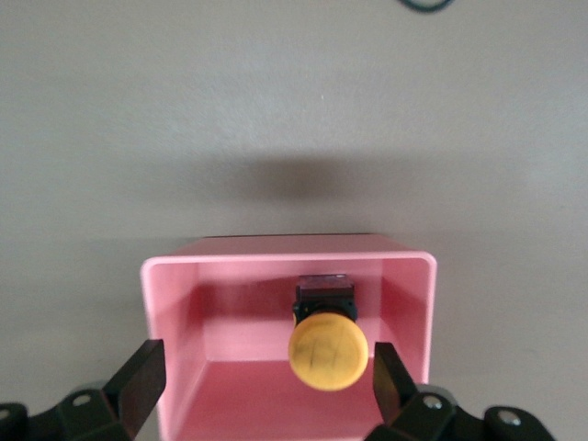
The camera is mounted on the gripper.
distance camera the yellow button located at (329, 351)
Report lengths in millimeters.
Answer: 170 mm
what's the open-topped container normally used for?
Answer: Holding or storing small items
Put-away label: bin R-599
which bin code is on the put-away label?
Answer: The put-away label says bin R-599.
Nearer to camera: the surface at (377, 355), or the surface at (118, 218)?
Answer: The surface at (377, 355)
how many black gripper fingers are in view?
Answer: Two
Find the distance between the surface at (222, 222) and the camera. Report lengths in millimeters.
Answer: 244 mm
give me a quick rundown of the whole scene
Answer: A pink plastic bin sits on a plain grey surface, with a round yellow-capped part with a black body inside it. Two black gripper fingers come in from the lower left and lower right. Part of a dark, curved object shows at the top edge.
